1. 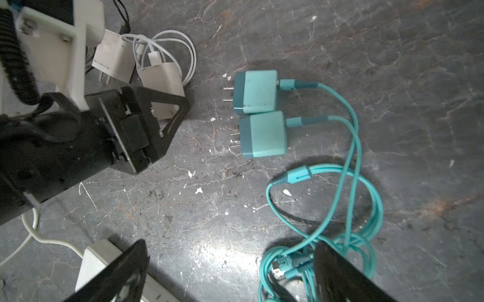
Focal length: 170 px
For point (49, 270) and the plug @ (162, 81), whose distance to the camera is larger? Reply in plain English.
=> That's point (49, 270).
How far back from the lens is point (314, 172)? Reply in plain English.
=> About 170 mm.
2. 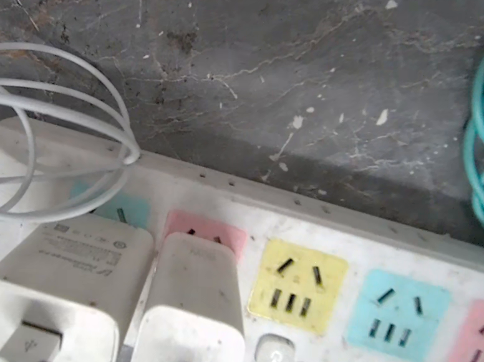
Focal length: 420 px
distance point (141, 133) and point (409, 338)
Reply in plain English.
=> 141 mm
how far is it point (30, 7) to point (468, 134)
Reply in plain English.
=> My estimate is 201 mm.
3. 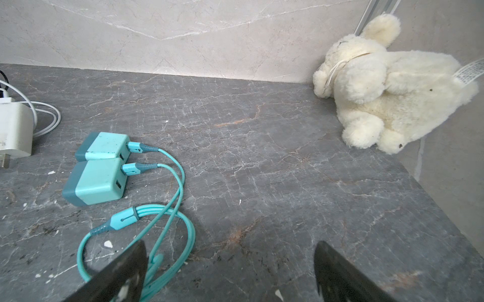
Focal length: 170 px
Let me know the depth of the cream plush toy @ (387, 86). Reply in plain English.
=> The camera is 223 mm from the cream plush toy @ (387, 86).
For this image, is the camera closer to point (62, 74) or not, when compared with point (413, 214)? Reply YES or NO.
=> NO.
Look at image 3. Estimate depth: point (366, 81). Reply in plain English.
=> Roughly 222 mm.
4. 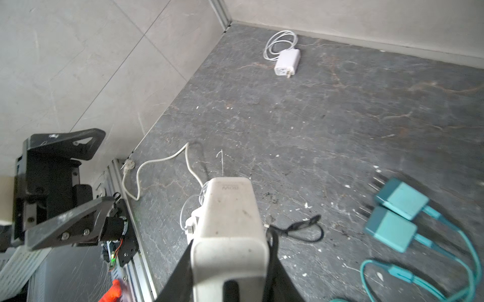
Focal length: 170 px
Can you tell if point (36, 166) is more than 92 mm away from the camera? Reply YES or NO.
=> YES.
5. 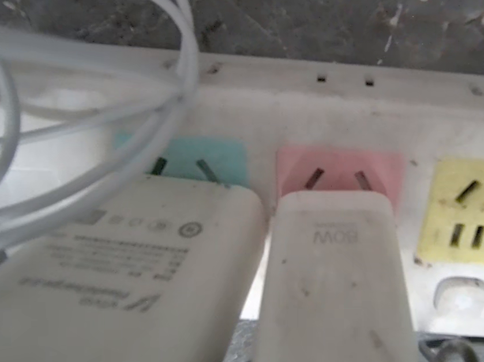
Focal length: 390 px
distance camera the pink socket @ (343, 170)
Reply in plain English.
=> Around 98 mm.
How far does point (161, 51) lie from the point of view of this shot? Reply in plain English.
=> Close to 122 mm.
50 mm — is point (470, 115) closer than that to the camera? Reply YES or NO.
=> NO.
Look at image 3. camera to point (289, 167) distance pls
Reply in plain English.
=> Point (289, 167) sits about 241 mm away.
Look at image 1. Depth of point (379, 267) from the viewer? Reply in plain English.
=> Maybe 157 mm.
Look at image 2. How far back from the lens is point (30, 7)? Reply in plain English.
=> Roughly 174 mm from the viewpoint.
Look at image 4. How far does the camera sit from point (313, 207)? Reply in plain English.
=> Depth: 309 mm.
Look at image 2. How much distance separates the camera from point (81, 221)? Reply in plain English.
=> I'd estimate 161 mm.
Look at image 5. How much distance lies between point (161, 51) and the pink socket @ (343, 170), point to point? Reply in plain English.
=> They're about 64 mm apart.
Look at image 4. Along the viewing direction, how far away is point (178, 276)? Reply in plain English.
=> The camera is 68 mm from point (178, 276).
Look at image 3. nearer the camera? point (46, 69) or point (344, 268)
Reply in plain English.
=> Point (344, 268).
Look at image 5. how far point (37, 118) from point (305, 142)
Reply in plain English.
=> It's about 66 mm.
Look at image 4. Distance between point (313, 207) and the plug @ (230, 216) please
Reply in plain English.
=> Close to 281 mm.
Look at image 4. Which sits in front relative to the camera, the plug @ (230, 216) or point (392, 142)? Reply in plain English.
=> The plug @ (230, 216) is closer to the camera.
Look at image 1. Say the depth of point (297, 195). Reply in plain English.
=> Approximately 183 mm.
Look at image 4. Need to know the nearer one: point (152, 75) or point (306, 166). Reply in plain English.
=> Point (306, 166) is nearer the lens.
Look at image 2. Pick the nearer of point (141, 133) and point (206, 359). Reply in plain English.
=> Point (206, 359) is the nearer one.
